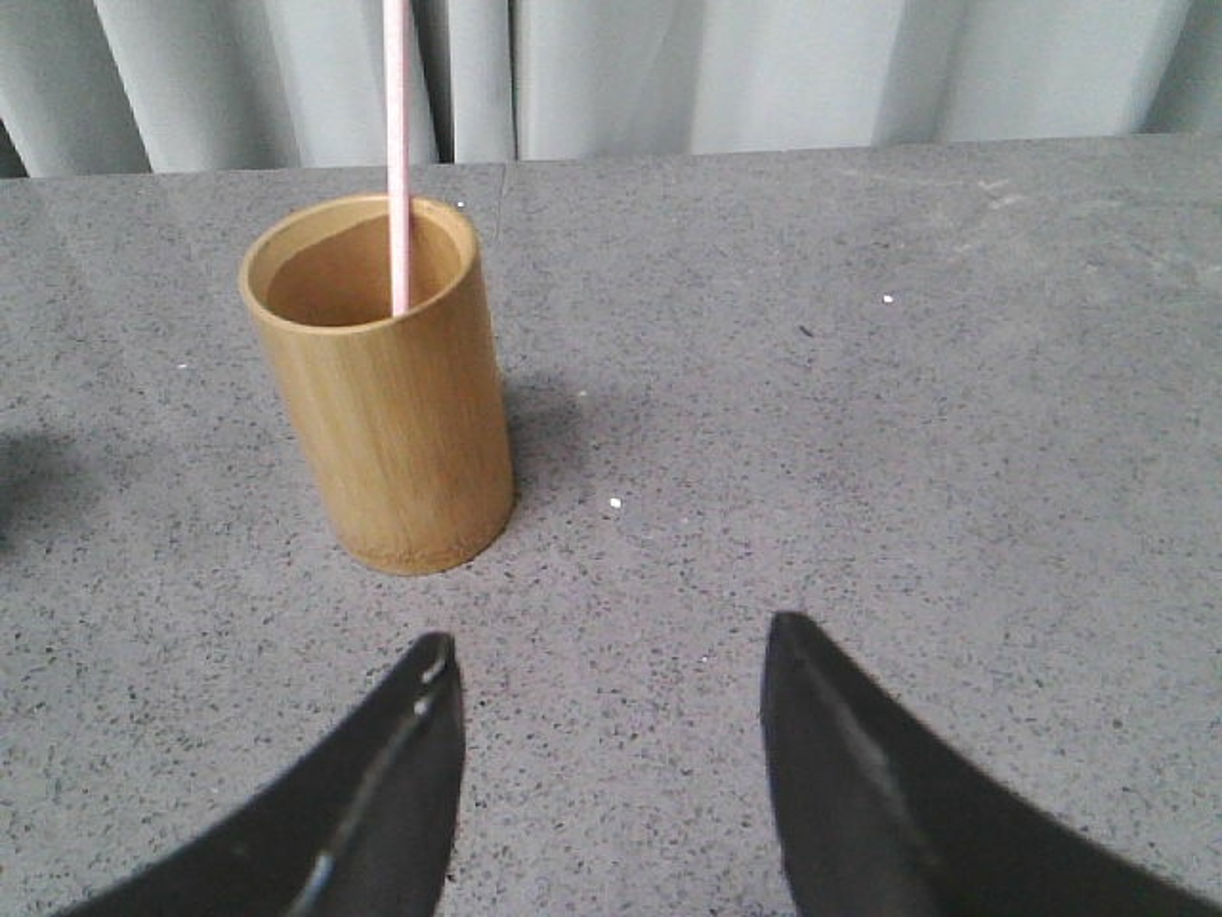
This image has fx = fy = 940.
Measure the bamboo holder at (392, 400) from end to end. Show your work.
True size: about 14.7 cm
Edges: (335, 201), (471, 557)
Size in pixels = sqrt((471 - 335)^2 + (557 - 201)^2) = 381 px
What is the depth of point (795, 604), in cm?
37.0
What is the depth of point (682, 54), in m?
0.620
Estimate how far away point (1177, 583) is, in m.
0.372
